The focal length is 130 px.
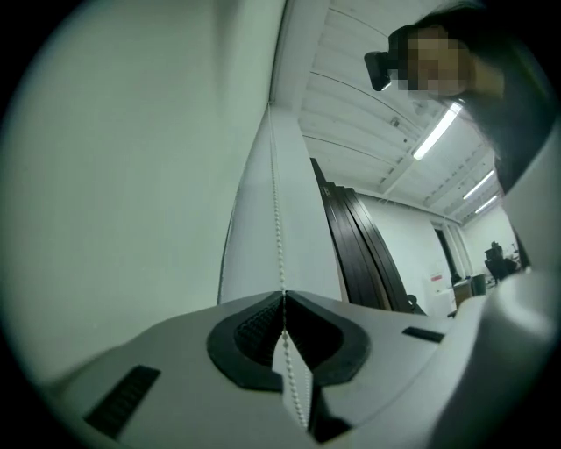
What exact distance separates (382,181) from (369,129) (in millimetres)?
1137

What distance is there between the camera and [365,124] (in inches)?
49.19

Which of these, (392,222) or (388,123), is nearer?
(388,123)

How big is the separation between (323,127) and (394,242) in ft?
6.524

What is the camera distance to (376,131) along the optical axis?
1302mm

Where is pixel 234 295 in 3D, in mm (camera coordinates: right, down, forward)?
(-88, 127, 218)

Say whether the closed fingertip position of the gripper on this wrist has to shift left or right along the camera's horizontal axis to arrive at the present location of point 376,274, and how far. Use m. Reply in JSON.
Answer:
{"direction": "right", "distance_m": 0.403}

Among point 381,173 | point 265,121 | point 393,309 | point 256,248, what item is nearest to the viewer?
point 256,248

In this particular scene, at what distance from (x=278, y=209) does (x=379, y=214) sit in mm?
2400

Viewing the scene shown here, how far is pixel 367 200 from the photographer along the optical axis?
7.047 feet

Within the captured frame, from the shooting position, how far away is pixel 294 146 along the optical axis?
53.1cm

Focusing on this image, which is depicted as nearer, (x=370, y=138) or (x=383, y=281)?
(x=383, y=281)

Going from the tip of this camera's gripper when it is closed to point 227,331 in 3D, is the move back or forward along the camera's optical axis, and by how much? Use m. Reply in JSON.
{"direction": "back", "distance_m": 0.061}

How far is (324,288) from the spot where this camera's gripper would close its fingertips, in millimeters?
185

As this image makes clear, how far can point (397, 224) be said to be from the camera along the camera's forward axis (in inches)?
79.12

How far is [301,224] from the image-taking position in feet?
1.072

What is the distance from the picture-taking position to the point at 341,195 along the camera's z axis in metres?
0.699

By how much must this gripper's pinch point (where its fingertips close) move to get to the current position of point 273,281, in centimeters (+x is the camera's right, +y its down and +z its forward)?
(-2.5, 5.6, 13.5)

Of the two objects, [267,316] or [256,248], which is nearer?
[267,316]

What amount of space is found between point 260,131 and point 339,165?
1.651 m

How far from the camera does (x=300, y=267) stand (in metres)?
0.270

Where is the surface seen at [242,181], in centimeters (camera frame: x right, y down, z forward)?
(-11.6, -12.9, 36.3)

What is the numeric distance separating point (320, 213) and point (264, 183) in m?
0.182

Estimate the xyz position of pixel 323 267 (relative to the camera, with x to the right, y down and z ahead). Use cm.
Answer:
(9.2, 9.3, 28.1)

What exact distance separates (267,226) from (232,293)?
0.522 feet

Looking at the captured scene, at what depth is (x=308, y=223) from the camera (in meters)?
0.333

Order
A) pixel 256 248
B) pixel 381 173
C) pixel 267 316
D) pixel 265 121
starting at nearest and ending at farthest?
pixel 267 316
pixel 256 248
pixel 265 121
pixel 381 173
